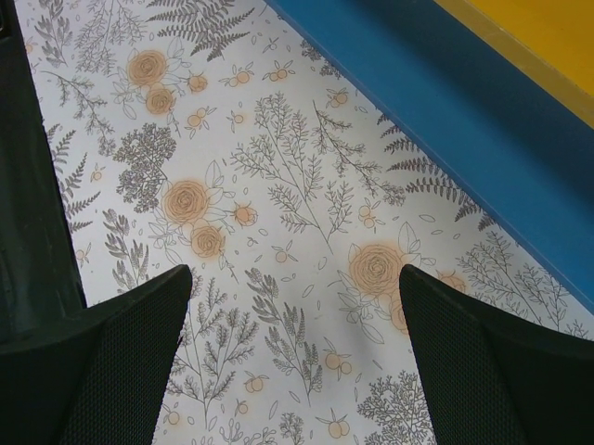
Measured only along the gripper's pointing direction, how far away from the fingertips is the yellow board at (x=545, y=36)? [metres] 0.086 m.
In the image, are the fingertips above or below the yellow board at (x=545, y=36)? Below.
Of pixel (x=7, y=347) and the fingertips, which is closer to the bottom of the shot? Pixel (x=7, y=347).
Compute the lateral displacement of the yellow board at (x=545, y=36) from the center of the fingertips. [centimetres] Right by 11.1 cm.
